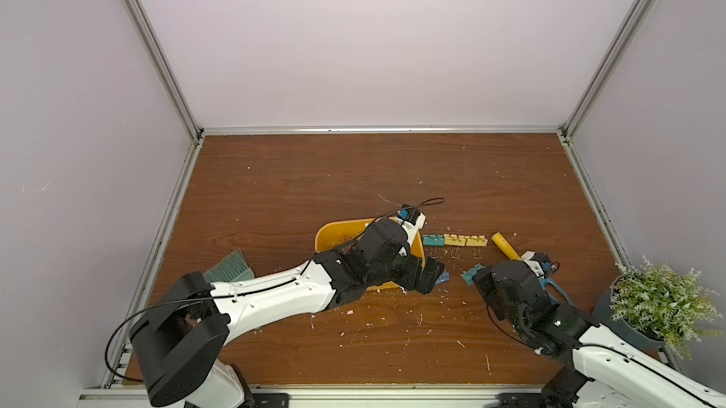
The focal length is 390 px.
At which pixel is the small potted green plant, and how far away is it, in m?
(691, 304), 0.684 m
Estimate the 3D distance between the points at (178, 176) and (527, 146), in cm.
107.2
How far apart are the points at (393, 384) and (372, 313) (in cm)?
14.5
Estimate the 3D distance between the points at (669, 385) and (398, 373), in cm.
46.2
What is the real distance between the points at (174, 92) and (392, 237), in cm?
83.7
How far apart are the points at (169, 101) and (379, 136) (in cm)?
63.0
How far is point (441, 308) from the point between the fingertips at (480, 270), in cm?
12.4
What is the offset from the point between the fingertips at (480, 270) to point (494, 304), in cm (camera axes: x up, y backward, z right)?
-3.0, 12.3, -1.2
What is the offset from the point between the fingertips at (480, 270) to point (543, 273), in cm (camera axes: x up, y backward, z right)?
1.9, 9.3, 9.2
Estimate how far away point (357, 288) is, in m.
0.61
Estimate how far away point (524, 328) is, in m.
0.61
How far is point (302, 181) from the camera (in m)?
1.12
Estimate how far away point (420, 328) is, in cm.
85.3
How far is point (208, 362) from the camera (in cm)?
44.4
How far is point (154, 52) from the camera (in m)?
1.03
